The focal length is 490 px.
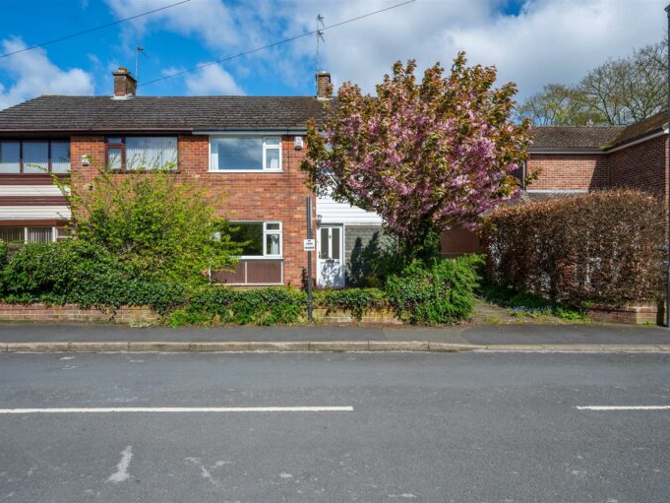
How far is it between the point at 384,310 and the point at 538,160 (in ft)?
42.9

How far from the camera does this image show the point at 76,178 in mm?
14815

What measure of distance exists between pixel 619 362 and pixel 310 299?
5.63 meters

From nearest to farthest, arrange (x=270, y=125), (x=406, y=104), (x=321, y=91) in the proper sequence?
(x=406, y=104), (x=270, y=125), (x=321, y=91)

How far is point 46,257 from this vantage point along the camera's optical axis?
10.3 meters

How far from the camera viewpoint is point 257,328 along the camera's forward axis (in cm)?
983

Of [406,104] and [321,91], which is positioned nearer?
[406,104]

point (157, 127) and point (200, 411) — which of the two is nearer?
point (200, 411)

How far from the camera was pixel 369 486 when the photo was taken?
344 cm

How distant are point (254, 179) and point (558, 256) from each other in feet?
31.0

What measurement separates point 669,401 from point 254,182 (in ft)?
42.6

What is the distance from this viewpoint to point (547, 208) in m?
11.7

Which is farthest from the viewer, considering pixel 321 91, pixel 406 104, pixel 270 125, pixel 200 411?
pixel 321 91

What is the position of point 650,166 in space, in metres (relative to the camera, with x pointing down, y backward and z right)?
(-3.05, -17.51, 11.40)

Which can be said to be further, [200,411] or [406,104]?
[406,104]

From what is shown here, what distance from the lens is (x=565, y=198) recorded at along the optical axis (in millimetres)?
11798

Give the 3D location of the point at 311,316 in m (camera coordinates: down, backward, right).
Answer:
(1.34, -10.20, -0.48)

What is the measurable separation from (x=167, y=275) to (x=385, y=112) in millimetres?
5791

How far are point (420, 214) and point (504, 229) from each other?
556 centimetres

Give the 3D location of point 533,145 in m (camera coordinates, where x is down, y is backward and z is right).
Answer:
(-4.39, -20.19, 8.22)

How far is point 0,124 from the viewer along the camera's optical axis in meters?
16.7

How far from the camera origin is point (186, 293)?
10.3 meters

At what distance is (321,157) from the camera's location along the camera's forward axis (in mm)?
10535
